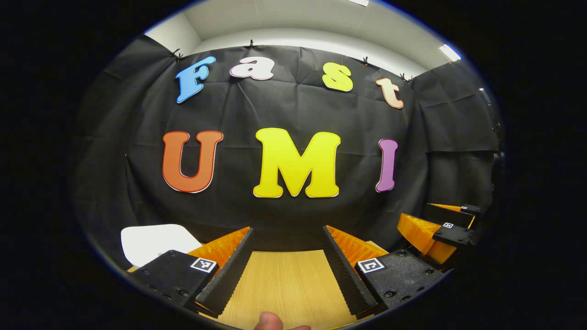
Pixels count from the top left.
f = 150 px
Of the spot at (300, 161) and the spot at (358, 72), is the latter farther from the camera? yes
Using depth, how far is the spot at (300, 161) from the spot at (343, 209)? approx. 31.1 cm
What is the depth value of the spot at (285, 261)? approx. 54.8 cm
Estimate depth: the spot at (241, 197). approx. 52.9 cm
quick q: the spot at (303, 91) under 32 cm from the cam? no
